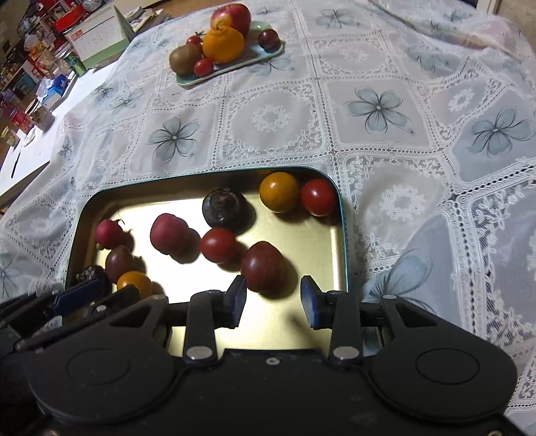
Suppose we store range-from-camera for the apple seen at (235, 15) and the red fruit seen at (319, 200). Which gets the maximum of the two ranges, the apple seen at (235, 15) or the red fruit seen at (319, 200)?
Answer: The apple.
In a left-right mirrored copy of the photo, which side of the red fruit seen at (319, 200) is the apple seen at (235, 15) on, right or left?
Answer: Right.
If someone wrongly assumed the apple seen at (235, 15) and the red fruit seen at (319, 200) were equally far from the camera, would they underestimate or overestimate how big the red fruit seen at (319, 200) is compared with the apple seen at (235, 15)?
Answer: Overestimate.
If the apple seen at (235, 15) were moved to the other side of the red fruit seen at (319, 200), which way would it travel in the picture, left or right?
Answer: Right.
